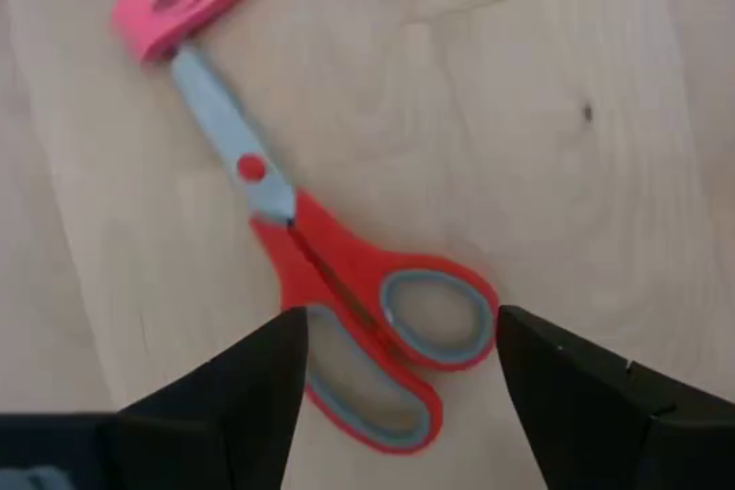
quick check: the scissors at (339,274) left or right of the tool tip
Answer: left
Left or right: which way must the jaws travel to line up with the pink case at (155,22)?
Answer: left
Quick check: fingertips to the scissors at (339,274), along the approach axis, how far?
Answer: 43 mm
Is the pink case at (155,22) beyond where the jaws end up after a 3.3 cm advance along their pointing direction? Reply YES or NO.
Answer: YES
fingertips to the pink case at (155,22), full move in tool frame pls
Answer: left: 79 mm, up: 75 mm, forward: 70 mm
